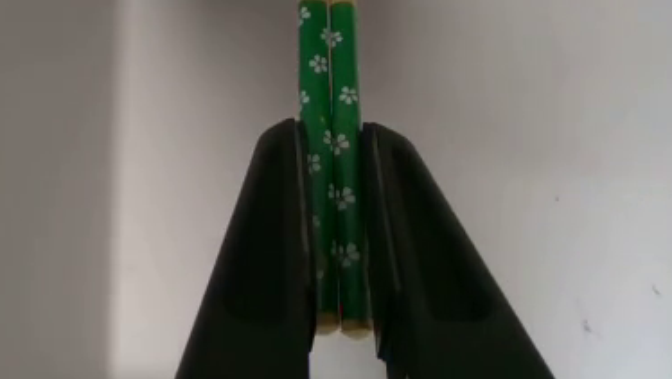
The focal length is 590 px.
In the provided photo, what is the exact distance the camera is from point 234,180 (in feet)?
0.860

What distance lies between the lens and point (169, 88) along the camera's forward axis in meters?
0.253

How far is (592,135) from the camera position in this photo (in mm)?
258

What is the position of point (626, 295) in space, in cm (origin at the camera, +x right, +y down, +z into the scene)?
(12.5, 4.6, 27.0)

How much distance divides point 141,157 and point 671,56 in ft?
0.745

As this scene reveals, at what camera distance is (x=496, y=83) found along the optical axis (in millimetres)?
255

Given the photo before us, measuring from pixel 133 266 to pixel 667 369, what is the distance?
0.242 metres

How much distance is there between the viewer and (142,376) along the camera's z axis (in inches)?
11.11

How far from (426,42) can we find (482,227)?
8.5cm

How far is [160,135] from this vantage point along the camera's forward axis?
0.845 ft

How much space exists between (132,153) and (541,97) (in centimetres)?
18.0

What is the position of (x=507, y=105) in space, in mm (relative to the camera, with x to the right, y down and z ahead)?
(73, -36, 258)

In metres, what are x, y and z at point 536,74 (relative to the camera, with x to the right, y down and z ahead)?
(0.084, -0.049, 0.254)

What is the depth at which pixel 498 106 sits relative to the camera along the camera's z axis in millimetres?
258

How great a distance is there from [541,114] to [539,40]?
0.031 metres

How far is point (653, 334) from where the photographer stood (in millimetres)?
272

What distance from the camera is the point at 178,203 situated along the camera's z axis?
0.867ft

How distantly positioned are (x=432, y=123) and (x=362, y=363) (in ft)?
0.365
